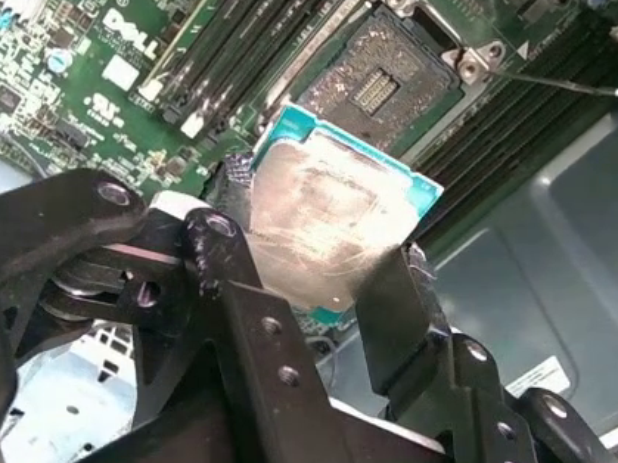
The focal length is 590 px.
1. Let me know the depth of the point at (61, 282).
The depth is 0.096 metres.
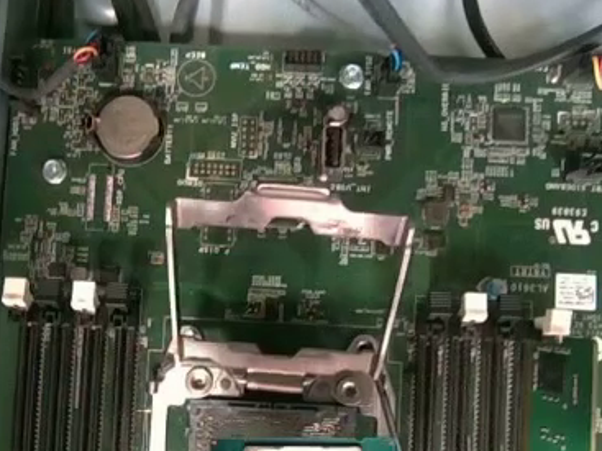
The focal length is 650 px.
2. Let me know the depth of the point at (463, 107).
The depth is 0.217 metres.
